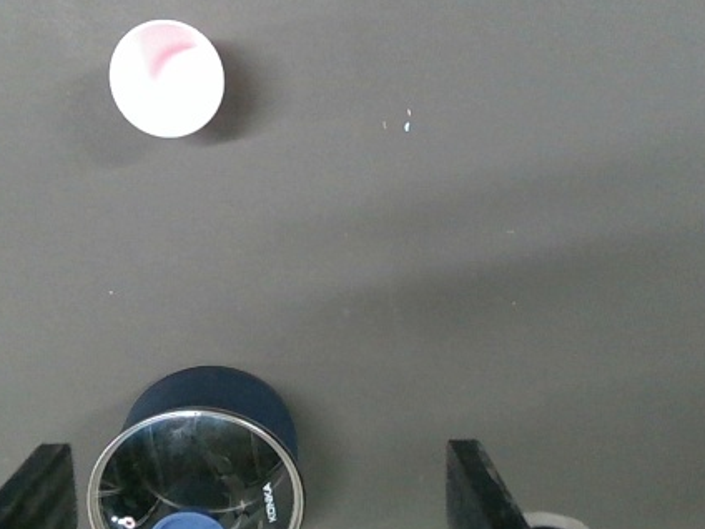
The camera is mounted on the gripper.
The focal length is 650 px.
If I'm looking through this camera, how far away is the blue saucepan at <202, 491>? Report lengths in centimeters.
52.9
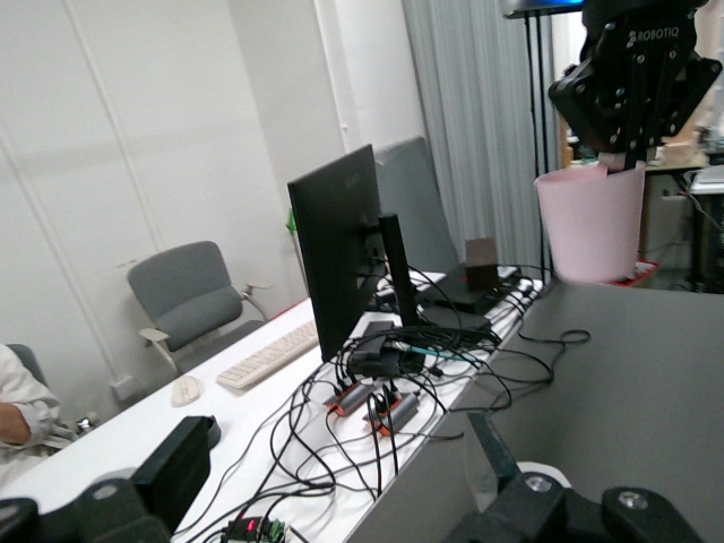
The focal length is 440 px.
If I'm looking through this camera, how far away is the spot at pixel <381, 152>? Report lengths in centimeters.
222.3
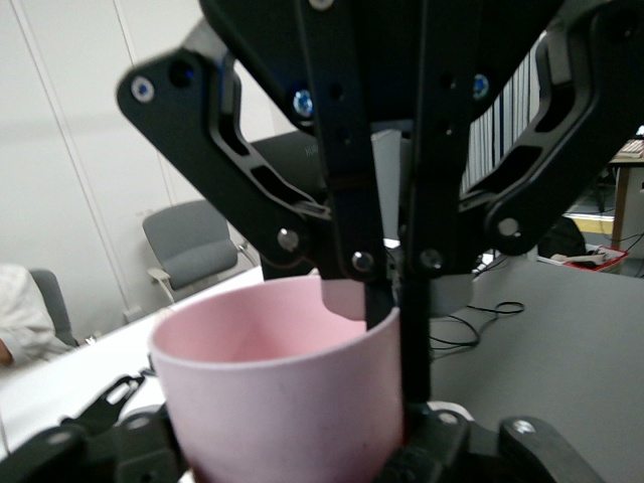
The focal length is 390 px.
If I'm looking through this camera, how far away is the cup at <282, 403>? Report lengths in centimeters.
9.1
